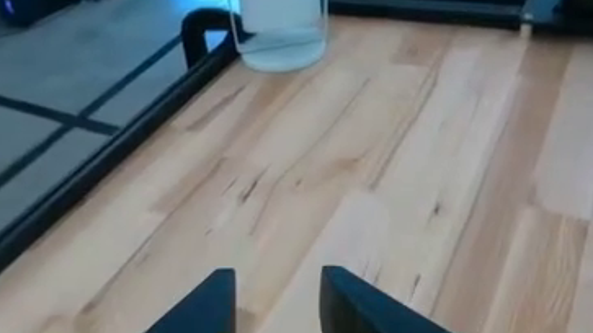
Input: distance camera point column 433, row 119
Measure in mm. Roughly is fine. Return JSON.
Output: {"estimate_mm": 532}
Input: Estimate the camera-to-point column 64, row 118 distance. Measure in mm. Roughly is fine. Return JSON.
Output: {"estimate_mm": 2256}
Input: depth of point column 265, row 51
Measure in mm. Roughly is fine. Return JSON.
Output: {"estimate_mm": 646}
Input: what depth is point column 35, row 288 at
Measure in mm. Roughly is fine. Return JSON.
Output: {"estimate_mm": 402}
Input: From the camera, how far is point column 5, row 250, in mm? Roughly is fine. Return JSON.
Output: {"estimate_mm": 422}
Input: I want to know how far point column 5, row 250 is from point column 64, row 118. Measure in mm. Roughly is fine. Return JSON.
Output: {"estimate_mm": 2014}
